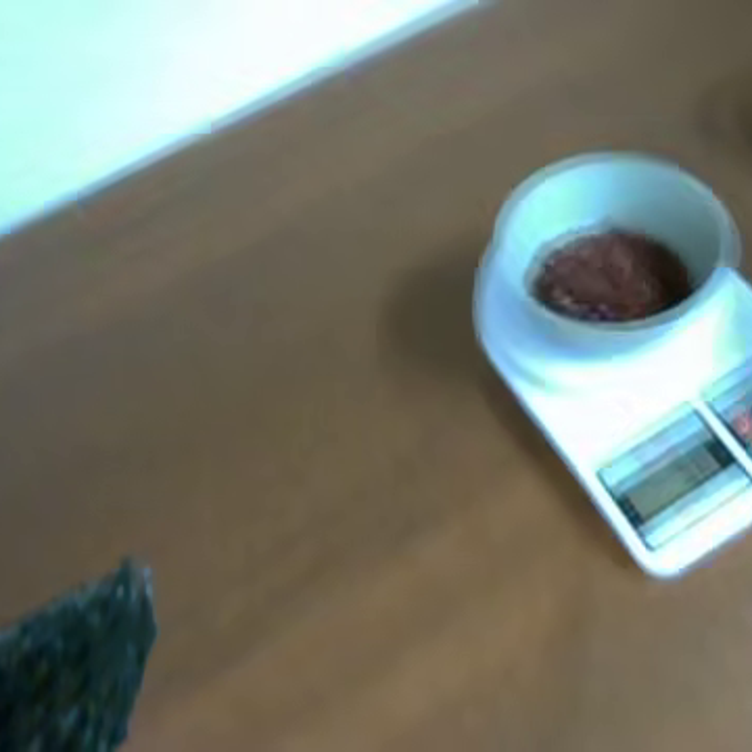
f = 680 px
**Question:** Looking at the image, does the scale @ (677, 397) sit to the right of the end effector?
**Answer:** Yes.

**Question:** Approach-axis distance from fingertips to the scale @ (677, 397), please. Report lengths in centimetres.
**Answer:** 25.8

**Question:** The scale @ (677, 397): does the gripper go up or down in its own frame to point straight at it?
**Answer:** down

